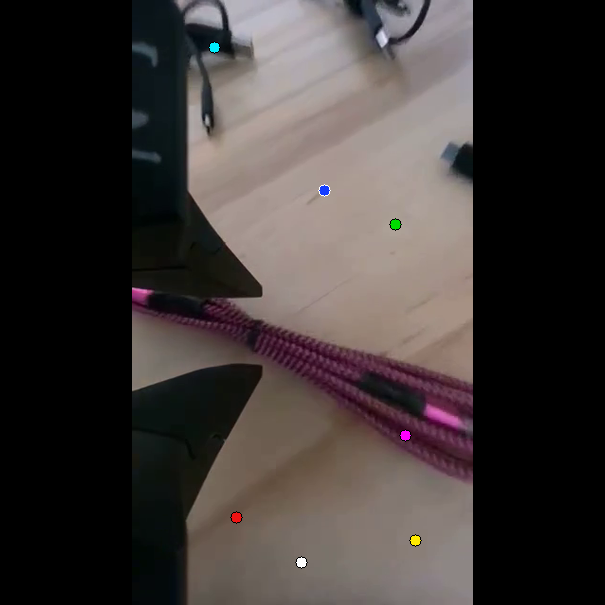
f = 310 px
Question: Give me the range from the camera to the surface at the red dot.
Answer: 3.8 inches

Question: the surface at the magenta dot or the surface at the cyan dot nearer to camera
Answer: the surface at the magenta dot

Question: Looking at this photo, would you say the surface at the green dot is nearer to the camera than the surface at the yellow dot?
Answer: nope

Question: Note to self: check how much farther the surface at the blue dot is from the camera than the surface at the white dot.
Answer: 2.2 inches

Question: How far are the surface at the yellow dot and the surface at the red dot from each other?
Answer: 2.2 inches

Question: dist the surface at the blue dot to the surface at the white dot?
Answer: 5.7 inches

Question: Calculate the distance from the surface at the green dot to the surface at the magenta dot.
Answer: 3.4 inches

